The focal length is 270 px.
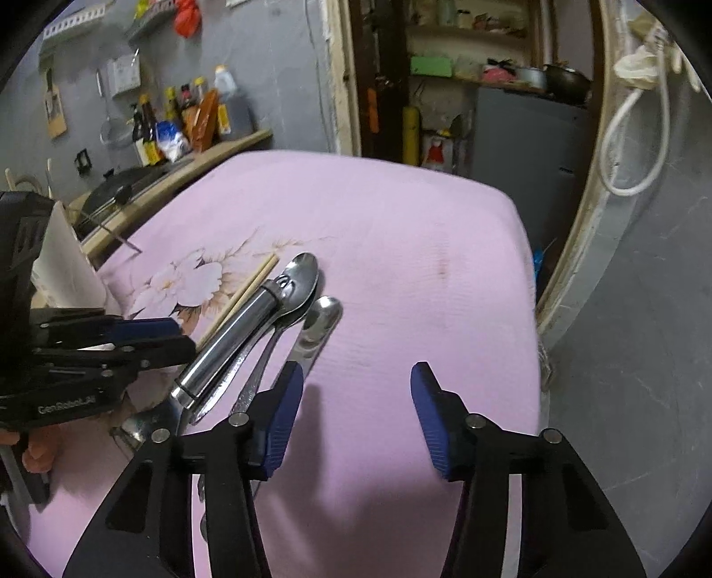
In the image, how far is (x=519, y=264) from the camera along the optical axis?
198mm

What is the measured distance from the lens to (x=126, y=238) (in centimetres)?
38.1

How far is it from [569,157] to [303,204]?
1.034 metres

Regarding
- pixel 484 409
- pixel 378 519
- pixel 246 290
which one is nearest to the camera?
pixel 378 519

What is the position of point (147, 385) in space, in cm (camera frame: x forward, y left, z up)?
(14.3, 14.3, -6.1)

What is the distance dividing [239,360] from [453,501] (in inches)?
5.56

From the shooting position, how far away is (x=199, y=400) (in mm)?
135

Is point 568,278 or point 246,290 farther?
point 568,278

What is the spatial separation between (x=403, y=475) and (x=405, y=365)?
0.059m

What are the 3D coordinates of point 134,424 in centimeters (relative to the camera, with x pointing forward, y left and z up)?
(11.9, 14.0, -8.1)

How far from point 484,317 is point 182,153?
0.903 meters

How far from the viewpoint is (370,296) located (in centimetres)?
18.1

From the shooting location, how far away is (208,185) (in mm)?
357

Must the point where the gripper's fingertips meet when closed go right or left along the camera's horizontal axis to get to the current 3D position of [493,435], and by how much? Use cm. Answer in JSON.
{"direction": "right", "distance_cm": 4.2}

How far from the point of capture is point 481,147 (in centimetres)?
80.4

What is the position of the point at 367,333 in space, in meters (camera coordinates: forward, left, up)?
(0.161, -0.008, -0.021)

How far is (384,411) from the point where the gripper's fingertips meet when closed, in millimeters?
25

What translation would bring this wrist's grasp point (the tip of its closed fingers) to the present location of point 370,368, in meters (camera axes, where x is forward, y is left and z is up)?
(0.015, -0.008, -0.002)

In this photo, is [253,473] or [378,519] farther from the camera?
[378,519]

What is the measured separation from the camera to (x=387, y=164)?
0.347m

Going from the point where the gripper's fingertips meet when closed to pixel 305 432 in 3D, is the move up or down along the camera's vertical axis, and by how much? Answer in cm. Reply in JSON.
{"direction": "down", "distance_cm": 2.9}

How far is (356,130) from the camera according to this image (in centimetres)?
66.3

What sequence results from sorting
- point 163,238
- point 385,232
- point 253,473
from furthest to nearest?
point 163,238, point 385,232, point 253,473

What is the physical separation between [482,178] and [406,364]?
1.014m

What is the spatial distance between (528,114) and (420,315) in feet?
3.214

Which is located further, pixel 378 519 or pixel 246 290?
pixel 246 290

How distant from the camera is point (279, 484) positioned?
4.04 inches
